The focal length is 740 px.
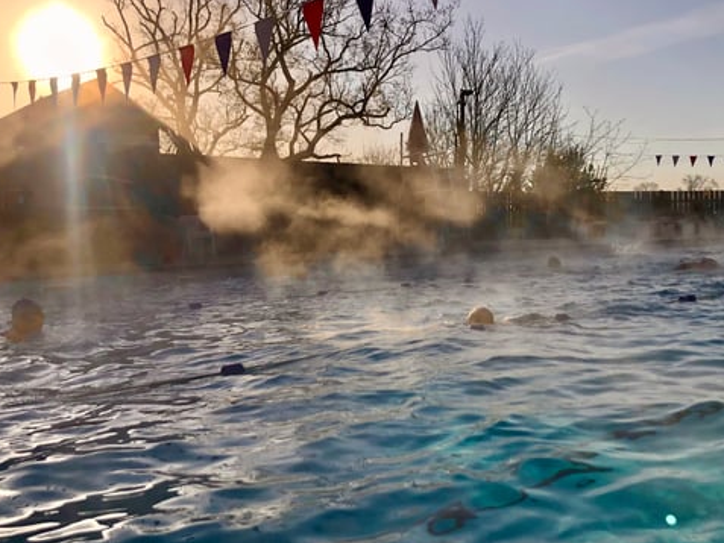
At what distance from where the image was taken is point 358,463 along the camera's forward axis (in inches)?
132

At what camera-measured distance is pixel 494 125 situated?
24.5m

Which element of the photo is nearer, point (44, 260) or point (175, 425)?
point (175, 425)

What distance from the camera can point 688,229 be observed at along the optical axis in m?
28.1

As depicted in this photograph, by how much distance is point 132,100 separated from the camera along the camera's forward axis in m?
20.6

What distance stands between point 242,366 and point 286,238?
44.5 ft

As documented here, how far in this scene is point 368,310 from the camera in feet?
30.6

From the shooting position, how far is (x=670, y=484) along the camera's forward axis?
304cm

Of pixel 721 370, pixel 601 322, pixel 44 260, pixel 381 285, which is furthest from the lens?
pixel 44 260

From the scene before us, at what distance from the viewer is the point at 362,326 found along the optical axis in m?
7.88

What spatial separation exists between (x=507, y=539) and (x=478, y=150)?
894 inches

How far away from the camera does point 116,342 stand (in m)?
7.29

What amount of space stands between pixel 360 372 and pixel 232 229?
13.3 metres

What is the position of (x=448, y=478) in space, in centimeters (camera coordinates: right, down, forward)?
(37, 88, 314)

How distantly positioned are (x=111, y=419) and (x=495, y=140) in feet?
72.3

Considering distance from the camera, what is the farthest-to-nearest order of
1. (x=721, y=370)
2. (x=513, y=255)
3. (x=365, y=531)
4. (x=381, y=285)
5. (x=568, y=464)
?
(x=513, y=255) → (x=381, y=285) → (x=721, y=370) → (x=568, y=464) → (x=365, y=531)

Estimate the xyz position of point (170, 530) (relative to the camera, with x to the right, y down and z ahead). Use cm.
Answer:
(-69, 94, 267)

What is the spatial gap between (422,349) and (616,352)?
1586 millimetres

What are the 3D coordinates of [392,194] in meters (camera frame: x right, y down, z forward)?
(0.91, -2.30, 22.12)

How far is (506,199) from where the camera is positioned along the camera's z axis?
80.7 ft

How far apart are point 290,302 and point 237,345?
3413mm

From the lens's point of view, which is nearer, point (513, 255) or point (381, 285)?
point (381, 285)

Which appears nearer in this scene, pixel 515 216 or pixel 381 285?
pixel 381 285
